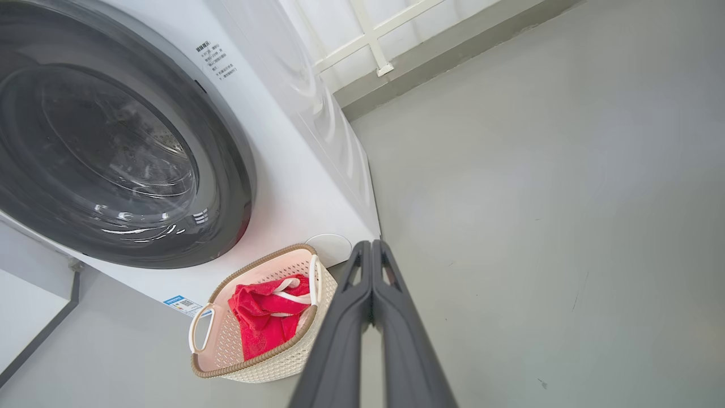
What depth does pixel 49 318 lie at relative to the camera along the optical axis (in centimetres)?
132.9

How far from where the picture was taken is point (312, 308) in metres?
0.457

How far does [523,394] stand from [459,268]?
21.2 cm

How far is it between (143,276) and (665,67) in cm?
128.1

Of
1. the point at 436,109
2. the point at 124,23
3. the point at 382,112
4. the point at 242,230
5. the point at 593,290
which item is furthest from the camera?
the point at 382,112

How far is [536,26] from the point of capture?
1027 mm

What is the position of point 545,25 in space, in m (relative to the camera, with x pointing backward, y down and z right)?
(-1.003, -0.658, 0.686)

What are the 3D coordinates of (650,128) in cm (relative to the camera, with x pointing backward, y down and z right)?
(-50.4, -14.1, 55.0)

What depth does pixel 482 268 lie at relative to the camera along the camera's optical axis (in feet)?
1.619

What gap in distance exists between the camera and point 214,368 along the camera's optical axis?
1.719ft

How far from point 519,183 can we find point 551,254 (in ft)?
0.594

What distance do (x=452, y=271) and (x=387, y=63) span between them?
96.8 cm

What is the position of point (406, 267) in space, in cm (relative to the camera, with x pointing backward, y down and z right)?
(-57.8, 13.4, 9.4)

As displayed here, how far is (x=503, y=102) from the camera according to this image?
2.631 ft

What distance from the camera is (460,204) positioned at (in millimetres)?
622

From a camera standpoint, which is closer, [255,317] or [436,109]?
[255,317]

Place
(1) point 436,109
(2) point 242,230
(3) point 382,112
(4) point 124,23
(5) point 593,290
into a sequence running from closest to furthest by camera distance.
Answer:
(4) point 124,23
(5) point 593,290
(2) point 242,230
(1) point 436,109
(3) point 382,112

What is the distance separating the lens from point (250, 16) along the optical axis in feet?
1.477

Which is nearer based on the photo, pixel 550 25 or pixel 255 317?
pixel 255 317

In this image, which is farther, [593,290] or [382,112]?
[382,112]

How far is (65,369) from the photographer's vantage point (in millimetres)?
1059

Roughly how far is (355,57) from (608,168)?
1.033 meters

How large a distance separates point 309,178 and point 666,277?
538mm
